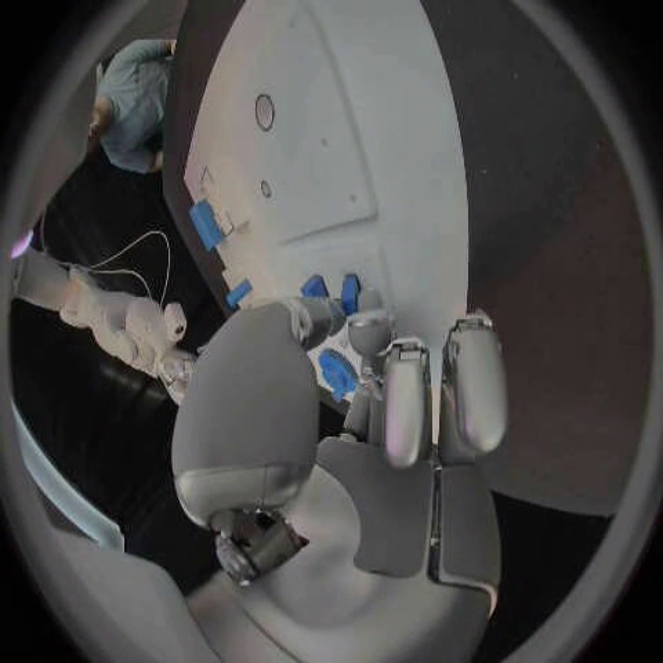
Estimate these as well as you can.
Q1. What is the depth value of the spot at pixel (380,183)? In mm, please. Digits only.
A1. 90

Q2. For this image, determine the depth of the spot at pixel (285,163). In mm, please. Digits only.
A2. 108

Q3. Would you say the spot at pixel (343,352) or the spot at pixel (355,272) is farther from the camera?
A3. spot at pixel (343,352)

Q4. The spot at pixel (416,134) or the spot at pixel (224,140): which one is farther away from the camera?
A4. spot at pixel (224,140)

Q5. Depth to the spot at pixel (283,169), please. In mm, please. Digits only.
A5. 112

Q6. Report the point-to-point distance between the spot at pixel (224,140) and the spot at pixel (355,272). In mm, please. Digits only.
A6. 169

Q7. Roughly how far is the spot at pixel (343,352) from the spot at pixel (416,134) in the actual scene? In mm, please. Digits only.
A7. 189

